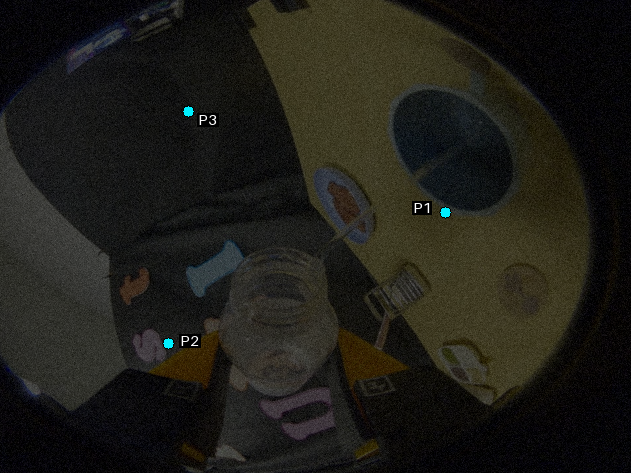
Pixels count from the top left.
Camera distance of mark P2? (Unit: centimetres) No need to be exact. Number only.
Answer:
69
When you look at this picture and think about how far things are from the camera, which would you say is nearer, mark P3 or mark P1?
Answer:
mark P1
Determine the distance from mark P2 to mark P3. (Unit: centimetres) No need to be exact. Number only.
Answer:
121
